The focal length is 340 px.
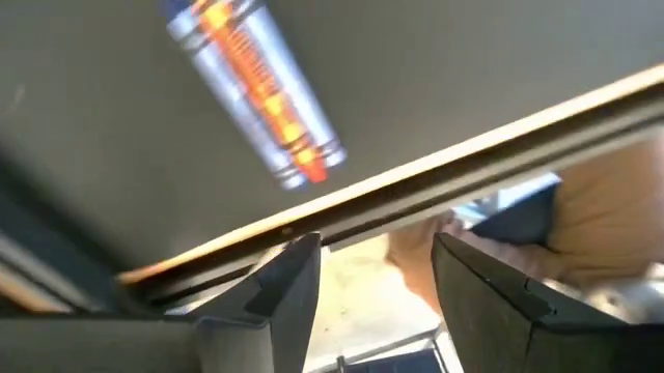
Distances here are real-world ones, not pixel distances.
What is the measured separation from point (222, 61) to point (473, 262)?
0.357 feet

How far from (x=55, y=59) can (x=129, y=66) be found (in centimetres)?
2.4

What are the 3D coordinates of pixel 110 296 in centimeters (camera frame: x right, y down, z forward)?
(-11.8, 5.7, 17.5)

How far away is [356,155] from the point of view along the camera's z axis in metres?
0.161

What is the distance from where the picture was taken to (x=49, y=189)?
5.82 inches

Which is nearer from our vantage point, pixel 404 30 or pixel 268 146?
pixel 404 30

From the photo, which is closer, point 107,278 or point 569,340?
point 569,340

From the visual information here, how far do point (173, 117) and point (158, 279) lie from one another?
102 mm

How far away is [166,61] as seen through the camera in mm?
124

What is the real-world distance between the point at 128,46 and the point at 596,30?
0.185 meters

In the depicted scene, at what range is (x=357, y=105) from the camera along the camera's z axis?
14.5cm

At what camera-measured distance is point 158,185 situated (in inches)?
6.07

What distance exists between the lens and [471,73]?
143mm

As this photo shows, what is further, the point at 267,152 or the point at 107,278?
the point at 107,278

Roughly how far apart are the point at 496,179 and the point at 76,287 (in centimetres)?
21.9

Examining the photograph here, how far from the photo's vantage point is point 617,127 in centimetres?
16.7

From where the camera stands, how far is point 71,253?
0.164 meters

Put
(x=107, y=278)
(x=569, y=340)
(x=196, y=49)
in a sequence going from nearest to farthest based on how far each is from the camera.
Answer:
(x=569, y=340)
(x=196, y=49)
(x=107, y=278)

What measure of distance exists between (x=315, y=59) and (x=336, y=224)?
0.285 ft

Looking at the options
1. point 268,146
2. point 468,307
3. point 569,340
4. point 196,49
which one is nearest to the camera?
point 569,340

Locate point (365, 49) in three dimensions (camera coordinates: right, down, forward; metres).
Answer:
(0.012, -0.055, 0.131)

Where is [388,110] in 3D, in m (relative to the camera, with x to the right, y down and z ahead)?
(0.024, -0.035, 0.149)

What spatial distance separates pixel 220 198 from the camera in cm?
16.4
